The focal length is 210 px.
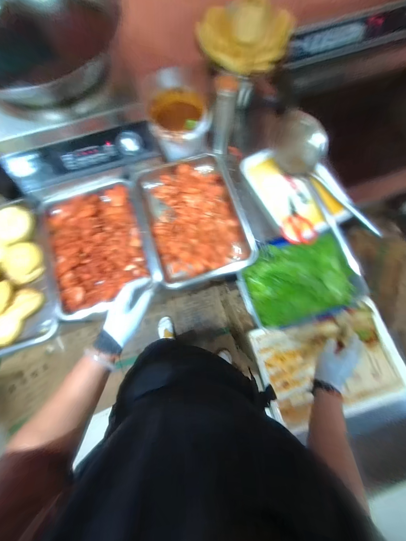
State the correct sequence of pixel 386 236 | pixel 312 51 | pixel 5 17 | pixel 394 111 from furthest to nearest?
pixel 386 236
pixel 394 111
pixel 312 51
pixel 5 17

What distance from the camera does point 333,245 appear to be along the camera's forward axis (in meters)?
0.680

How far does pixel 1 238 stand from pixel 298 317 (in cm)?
98.4

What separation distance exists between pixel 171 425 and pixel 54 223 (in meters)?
0.701

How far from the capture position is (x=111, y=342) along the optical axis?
0.392 meters

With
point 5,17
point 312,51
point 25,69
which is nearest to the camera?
point 5,17

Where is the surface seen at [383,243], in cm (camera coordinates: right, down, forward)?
(131.0, -19.3, 149.5)

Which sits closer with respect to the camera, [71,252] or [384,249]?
[71,252]

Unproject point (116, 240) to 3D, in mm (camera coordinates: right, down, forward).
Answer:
(-268, -92, 637)

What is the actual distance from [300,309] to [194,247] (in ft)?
1.294

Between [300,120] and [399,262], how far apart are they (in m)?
1.306

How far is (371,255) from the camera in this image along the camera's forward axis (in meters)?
1.594

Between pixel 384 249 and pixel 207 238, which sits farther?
pixel 384 249

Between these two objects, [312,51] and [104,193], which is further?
[312,51]

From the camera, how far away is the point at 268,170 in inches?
29.07

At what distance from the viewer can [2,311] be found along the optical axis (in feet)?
2.044

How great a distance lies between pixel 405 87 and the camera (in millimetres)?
935

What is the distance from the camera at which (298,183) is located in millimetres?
719

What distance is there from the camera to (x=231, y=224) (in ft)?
2.062

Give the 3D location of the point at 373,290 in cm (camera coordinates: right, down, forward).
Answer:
(134.1, 15.8, 162.1)

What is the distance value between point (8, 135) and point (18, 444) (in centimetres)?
75.3

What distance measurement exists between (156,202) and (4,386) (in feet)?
6.648

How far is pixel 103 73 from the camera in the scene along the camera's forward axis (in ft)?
1.842
